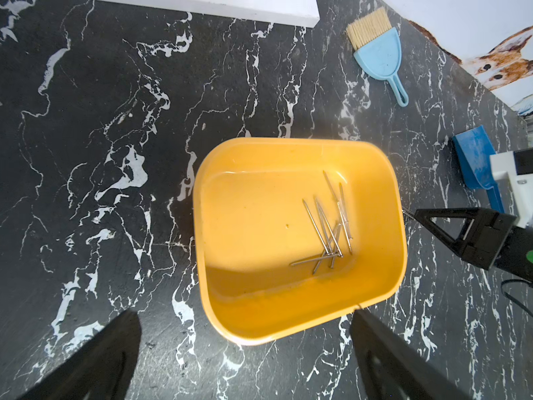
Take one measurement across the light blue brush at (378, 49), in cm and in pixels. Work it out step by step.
Actual size ≈ 15.6 cm
Endpoints: (362, 18), (406, 105)
Size in the image = √((406 − 362)² + (105 − 18)²) = 97 px
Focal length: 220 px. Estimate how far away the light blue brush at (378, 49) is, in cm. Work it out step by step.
Distance from the camera = focal length × actual size ÷ size in the image = 220 × 15.6 ÷ 97 = 35.4 cm
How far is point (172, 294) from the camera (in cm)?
22.0
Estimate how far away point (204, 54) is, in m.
0.261
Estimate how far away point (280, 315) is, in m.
0.212
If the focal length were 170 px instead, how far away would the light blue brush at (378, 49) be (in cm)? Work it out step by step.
Distance from the camera = focal length × actual size ÷ size in the image = 170 × 15.6 ÷ 97 = 27.3 cm
